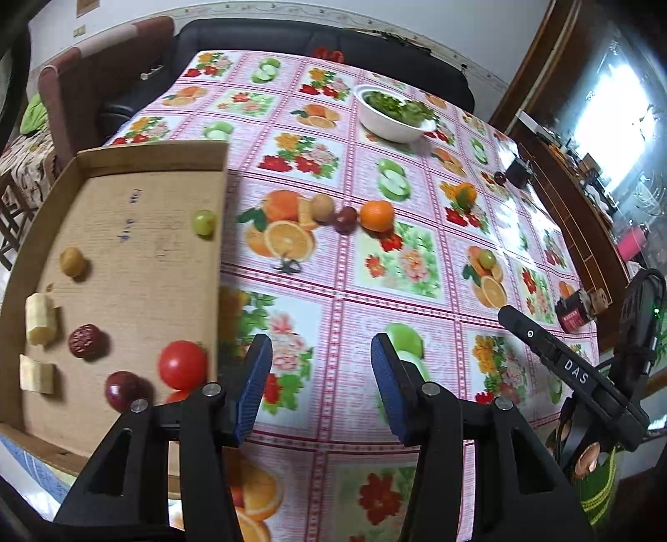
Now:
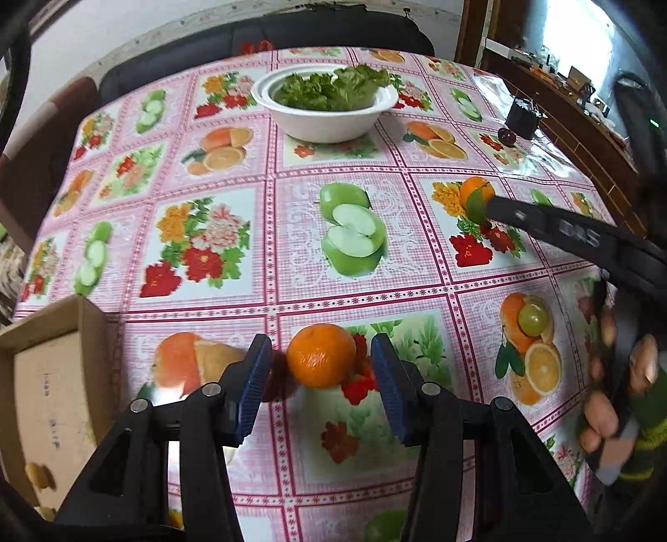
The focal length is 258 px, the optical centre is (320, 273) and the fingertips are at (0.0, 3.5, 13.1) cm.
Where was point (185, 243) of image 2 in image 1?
[296, 153]
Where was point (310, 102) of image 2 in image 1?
[386, 112]
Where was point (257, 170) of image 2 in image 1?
[343, 136]
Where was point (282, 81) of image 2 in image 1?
[370, 93]
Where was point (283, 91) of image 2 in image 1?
[369, 99]
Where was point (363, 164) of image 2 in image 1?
[404, 157]
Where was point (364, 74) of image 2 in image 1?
[421, 108]
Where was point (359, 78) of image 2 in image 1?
[417, 109]
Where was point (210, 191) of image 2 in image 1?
[313, 135]
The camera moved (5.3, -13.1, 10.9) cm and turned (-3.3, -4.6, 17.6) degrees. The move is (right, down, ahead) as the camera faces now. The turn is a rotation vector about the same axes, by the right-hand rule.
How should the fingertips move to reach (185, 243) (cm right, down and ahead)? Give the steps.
Match in image 1: (296, 153)
Lens distortion: too large to triangulate
Depth by eye: about 18.3 cm
Right of the camera: about -10.7 cm
Down from the camera: about -2.4 cm
From the fingertips = (right, down, depth) - fingertips = (-10.7, -2.4, 18.3) - (0.0, 3.5, 13.1) = (-10.7, -5.9, 5.2) cm
Between the fingers? no
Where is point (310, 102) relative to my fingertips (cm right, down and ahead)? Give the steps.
Match in image 1: (386, 112)
Lens distortion: too large to triangulate
Depth by eye: about 20.0 cm
Right of the camera: about -0.9 cm
Down from the camera: about -15.9 cm
From the fingertips = (right, down, depth) - fingertips = (-0.9, -15.9, 20.0) - (0.0, 3.5, 13.1) = (-0.9, -19.4, 6.9) cm
Between the fingers? no
